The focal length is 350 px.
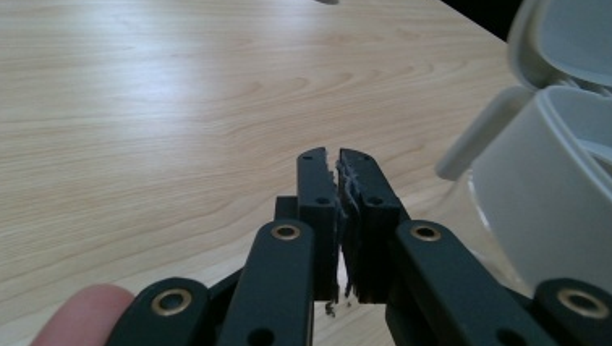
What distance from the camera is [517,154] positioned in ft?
0.413

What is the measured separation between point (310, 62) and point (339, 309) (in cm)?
21.6

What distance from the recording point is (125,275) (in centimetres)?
14.0

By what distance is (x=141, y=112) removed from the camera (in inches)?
8.07

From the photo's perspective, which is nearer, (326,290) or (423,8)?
(326,290)

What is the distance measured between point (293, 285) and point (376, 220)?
2.9 centimetres

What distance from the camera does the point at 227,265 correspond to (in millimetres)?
155

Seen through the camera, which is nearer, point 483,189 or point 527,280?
point 527,280

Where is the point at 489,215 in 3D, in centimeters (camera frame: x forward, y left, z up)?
(13.0, -6.8, -1.6)

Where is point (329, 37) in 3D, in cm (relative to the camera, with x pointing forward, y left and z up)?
(35.1, -2.3, 13.5)

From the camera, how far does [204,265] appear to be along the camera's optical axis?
0.499 feet

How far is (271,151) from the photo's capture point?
0.700ft

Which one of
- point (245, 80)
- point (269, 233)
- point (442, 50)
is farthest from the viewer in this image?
point (442, 50)

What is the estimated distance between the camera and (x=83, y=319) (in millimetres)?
57

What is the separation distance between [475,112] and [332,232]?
29.6cm

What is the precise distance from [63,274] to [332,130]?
0.570 ft

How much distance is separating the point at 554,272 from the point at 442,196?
0.461 feet

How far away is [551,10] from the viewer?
130 millimetres

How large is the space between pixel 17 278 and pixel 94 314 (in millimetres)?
102

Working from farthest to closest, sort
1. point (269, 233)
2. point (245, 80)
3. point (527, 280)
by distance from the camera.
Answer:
point (245, 80) → point (527, 280) → point (269, 233)

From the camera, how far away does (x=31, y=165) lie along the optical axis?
16.1 centimetres

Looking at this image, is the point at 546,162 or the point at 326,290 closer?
the point at 326,290

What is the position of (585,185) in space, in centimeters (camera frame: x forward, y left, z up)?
(10.3, -8.1, -0.4)
